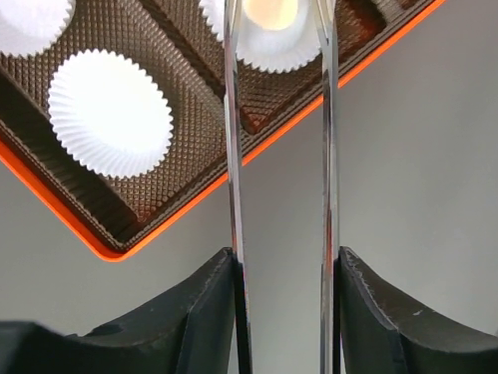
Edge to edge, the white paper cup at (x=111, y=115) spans 77 mm.
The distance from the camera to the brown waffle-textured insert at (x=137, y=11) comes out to 200 mm.
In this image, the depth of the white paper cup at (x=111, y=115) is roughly 231 mm.
